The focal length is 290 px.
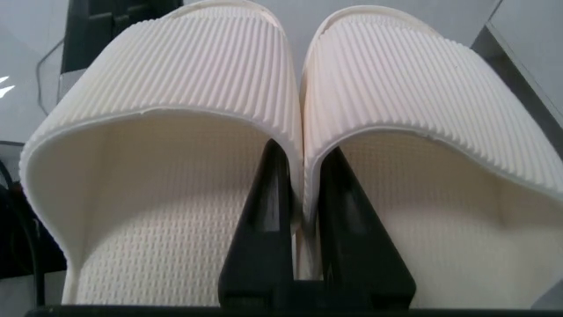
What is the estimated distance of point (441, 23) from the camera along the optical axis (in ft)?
2.450
